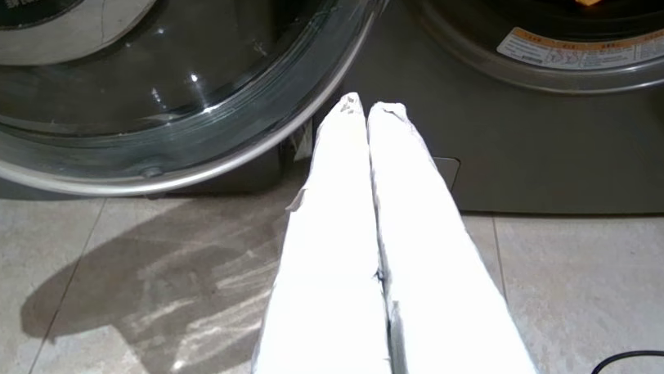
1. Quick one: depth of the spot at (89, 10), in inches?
about 15.5 in
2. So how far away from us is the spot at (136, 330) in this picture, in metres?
about 0.766 m
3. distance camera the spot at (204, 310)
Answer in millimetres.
about 789 mm
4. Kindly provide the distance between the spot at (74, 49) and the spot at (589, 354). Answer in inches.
about 29.6 in
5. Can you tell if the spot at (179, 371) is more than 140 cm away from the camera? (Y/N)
N
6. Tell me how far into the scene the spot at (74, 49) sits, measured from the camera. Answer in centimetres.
about 40.8 cm
